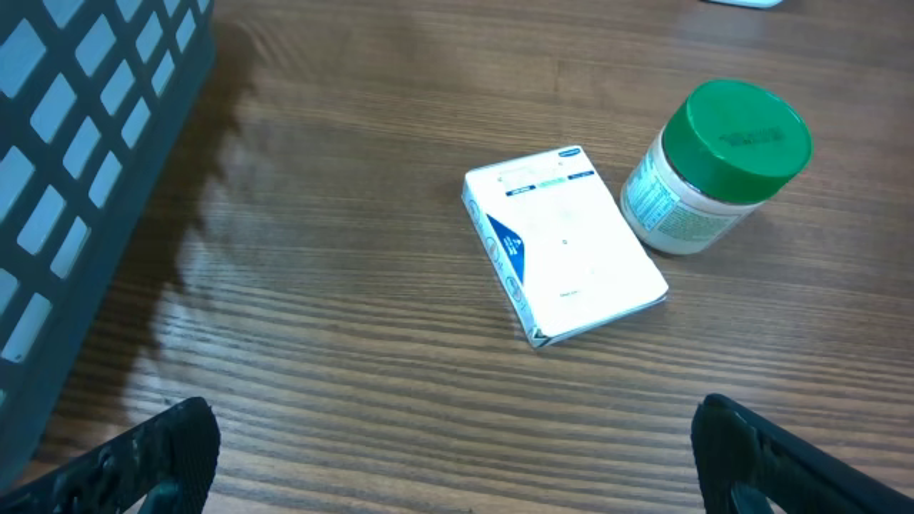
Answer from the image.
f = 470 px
### How far must I translate sideways so my jaws align with the white box located at (579,273) in cm?
6.5 centimeters to the right

### How far would the fingers have to move in a straight line to touch the jar located at (731,149) in cm?
about 20.1 centimeters

### what depth is the white box located at (579,273) at
Report lengths in cm.
about 24.9 centimeters

